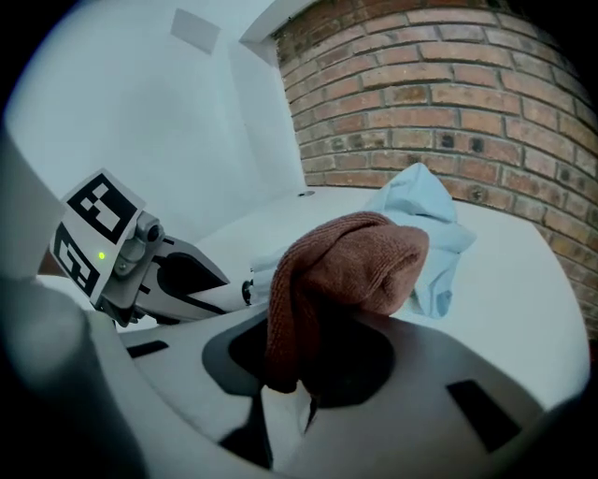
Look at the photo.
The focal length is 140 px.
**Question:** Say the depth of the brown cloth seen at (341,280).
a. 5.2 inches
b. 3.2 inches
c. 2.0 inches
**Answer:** b.

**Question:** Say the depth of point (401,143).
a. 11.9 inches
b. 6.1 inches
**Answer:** a.

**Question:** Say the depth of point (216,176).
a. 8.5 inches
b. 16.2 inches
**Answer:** b.

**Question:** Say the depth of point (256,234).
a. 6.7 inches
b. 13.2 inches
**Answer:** b.

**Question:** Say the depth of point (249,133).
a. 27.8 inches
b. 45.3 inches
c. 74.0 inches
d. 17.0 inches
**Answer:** d.

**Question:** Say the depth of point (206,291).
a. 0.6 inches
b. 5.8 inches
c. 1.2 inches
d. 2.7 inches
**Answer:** b.

